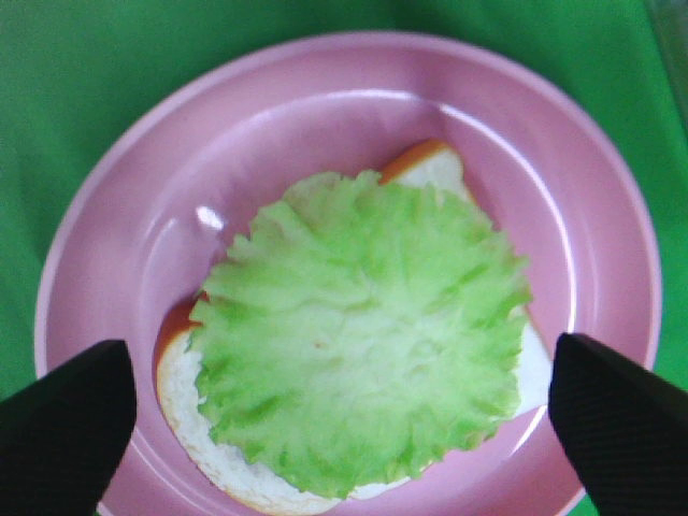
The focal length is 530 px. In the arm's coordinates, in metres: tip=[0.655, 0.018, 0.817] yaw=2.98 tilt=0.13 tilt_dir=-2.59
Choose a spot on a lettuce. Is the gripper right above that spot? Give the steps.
Lettuce: at (357, 338)
Going straight down, the gripper lands at: (321, 282)
Gap right in the picture ≈ 0.012 m
Gap up in the picture ≈ -0.020 m
Picture right, in the arm's axes = (cos(yaw), sin(yaw)) = (cos(2.98), sin(2.98)) = (-0.987, 0.161)
Picture up, in the arm's axes = (-sin(yaw), cos(yaw)) = (-0.161, -0.987)
Move = gap right × picture right + gap up × picture up = 0.012 × (-0.987, 0.161) + (-0.020) × (-0.161, -0.987) = (-0.009, 0.022) m
Goal = tip + move = (0.655, 0.018) + (-0.009, 0.022) = (0.646, 0.040) m
Length of the move = √((-0.009)² + 0.022²) = 0.024 m
Lined up (within 0.02 m)? 0.024 ≥ 0.02, so no
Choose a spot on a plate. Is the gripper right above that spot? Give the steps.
Plate: at (295, 110)
Going straight down, the gripper lands at: (321, 282)
Gap right in the picture ≈ -0.008 m
Gap up in the picture ≈ 0.054 m
Picture right, in the arm's axes = (cos(yaw), sin(yaw)) = (cos(2.98), sin(2.98)) = (-0.987, 0.161)
Picture up, in the arm's axes = (-sin(yaw), cos(yaw)) = (-0.161, -0.987)
Move = gap right × picture right + gap up × picture up = -0.008 × (-0.987, 0.161) + 0.054 × (-0.161, -0.987) = (-0.001, -0.055) m
Goal = tip + move = (0.655, 0.018) + (-0.001, -0.055) = (0.654, -0.037) m
Length of the move = √((-0.001)² + (-0.055)²) = 0.055 m
Lined up (within 0.02 m)? 0.055 ≥ 0.02, so no
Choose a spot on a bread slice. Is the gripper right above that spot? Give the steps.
Bread slice: at (431, 161)
Going straight down, the gripper lands at: (321, 282)
Gap right in the picture ≈ 0.036 m
Gap up in the picture ≈ 0.039 m
Picture right, in the arm's axes = (cos(yaw), sin(yaw)) = (cos(2.98), sin(2.98)) = (-0.987, 0.161)
Picture up, in the arm's axes = (-sin(yaw), cos(yaw)) = (-0.161, -0.987)
Move = gap right × picture right + gap up × picture up = 0.036 × (-0.987, 0.161) + 0.039 × (-0.161, -0.987) = (-0.042, -0.033) m
Goal = tip + move = (0.655, 0.018) + (-0.042, -0.033) = (0.613, -0.015) m
Length of the move = √((-0.042)² + (-0.033)²) = 0.053 m
Lined up (within 0.02 m)? 0.053 ≥ 0.02, so no
